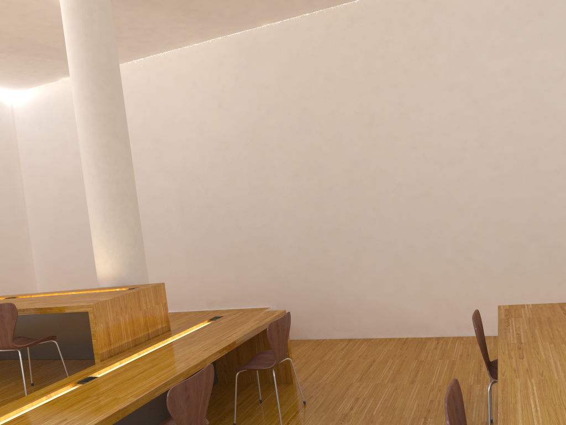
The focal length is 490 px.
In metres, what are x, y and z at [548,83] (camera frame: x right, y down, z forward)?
(2.33, -1.14, 4.31)

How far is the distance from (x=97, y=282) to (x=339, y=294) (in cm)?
337

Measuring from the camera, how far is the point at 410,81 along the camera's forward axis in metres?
4.78

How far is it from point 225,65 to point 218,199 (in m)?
1.53

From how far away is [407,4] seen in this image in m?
4.75

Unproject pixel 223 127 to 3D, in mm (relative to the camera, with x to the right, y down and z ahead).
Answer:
(-691, -978, 5648)

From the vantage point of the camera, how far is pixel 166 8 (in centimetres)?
473

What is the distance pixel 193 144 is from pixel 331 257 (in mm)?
2121

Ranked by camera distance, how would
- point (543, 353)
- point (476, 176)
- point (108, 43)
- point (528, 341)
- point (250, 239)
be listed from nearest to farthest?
1. point (543, 353)
2. point (528, 341)
3. point (108, 43)
4. point (476, 176)
5. point (250, 239)

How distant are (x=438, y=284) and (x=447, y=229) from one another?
1.77 feet

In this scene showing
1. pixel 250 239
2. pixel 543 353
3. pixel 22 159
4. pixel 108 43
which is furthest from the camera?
pixel 22 159

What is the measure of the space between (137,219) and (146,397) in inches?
85.6

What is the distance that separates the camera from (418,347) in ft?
14.9

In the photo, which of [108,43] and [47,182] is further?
[47,182]

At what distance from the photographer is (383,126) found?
16.1 ft

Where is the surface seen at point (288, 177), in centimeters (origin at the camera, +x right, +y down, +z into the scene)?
(6, -38, 535)

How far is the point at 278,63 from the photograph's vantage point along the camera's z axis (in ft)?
17.5

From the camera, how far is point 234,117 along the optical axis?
5584mm

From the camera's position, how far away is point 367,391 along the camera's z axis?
12.0 ft

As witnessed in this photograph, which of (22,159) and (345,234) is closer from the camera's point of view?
(345,234)

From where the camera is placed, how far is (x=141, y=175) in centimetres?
615

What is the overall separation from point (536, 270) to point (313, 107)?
267cm

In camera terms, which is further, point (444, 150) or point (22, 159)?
point (22, 159)
